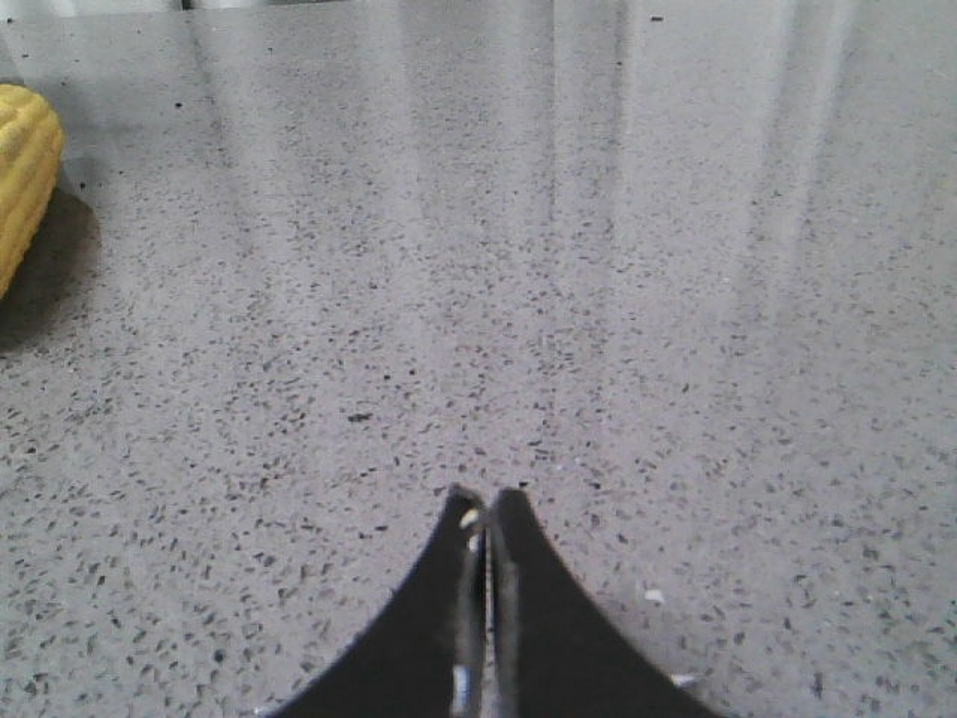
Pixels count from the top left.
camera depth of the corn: 280 millimeters
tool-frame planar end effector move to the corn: 169 millimeters left and 47 millimeters up
